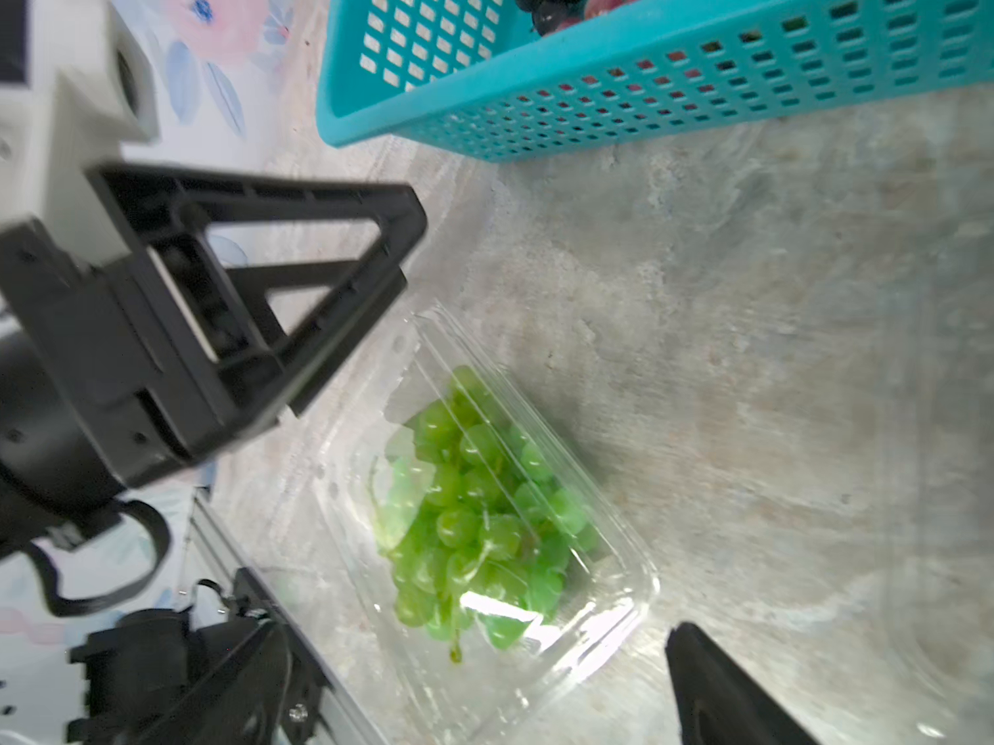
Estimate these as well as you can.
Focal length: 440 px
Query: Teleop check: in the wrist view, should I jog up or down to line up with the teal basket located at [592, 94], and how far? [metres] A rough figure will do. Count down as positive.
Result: -0.11
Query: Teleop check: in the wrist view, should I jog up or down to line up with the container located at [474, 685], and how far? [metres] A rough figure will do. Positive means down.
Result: 0.19
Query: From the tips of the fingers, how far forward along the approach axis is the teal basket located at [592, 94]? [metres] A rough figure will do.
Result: 0.16
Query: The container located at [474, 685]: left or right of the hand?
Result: left
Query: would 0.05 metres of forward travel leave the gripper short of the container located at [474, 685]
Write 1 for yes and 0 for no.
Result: 1
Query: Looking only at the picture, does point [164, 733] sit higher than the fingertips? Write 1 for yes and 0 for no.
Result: 0
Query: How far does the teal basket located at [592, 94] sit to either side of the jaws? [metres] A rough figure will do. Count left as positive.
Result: -0.04
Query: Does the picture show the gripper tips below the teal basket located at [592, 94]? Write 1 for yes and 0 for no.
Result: 1
